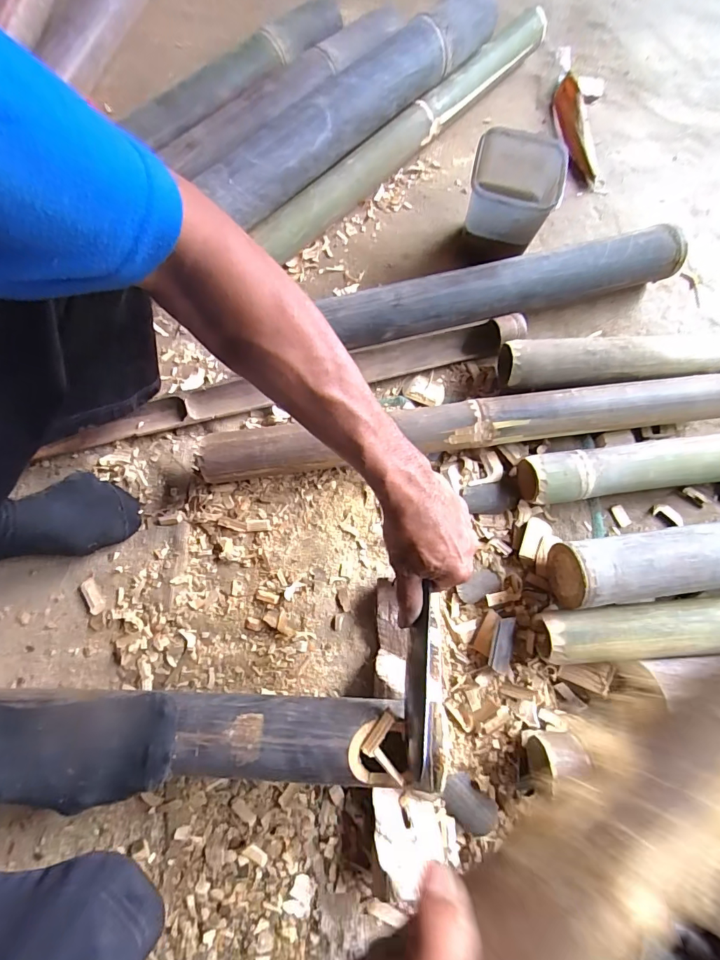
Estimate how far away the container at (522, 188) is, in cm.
54.8
